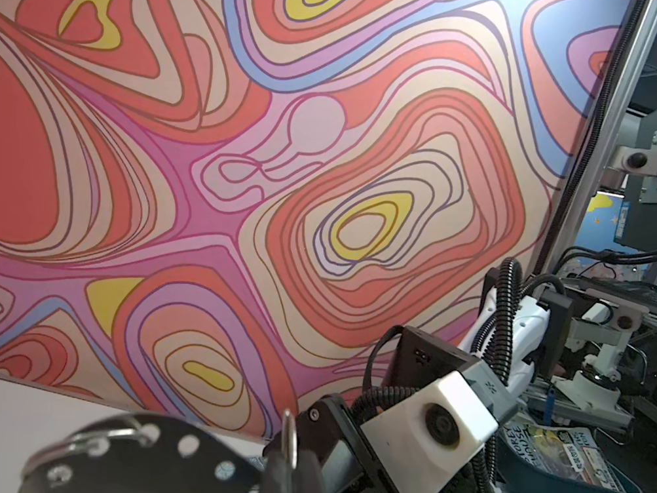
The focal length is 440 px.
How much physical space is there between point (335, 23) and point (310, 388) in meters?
0.571

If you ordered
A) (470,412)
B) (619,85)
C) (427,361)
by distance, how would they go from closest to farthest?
(470,412) < (427,361) < (619,85)

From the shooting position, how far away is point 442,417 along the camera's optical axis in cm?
22.5

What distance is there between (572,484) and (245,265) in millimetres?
658

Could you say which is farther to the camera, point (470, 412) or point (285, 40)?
point (285, 40)

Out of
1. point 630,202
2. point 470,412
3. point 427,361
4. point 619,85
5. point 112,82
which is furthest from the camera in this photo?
point 630,202

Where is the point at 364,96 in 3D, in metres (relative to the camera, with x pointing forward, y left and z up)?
(0.694, -0.053, 0.222)

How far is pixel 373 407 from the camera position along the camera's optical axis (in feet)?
0.923

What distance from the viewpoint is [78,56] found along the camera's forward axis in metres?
0.625

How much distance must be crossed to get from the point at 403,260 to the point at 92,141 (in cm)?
53.8

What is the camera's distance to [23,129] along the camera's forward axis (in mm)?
636

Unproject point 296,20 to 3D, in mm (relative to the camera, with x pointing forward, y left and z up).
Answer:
(656, 51, 321)

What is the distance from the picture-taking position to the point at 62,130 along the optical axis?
644 mm

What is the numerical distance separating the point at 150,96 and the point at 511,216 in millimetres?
621

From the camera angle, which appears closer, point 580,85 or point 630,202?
point 580,85

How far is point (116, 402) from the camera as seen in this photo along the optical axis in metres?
0.754

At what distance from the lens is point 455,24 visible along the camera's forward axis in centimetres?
69.1

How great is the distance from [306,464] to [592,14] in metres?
0.846

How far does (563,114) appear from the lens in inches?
29.51

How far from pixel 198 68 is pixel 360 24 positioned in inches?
10.11

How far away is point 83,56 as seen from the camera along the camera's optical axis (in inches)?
24.65

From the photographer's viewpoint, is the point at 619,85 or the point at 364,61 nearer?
the point at 364,61

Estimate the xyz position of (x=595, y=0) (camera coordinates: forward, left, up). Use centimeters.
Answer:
(71.5, -41.2, 36.0)
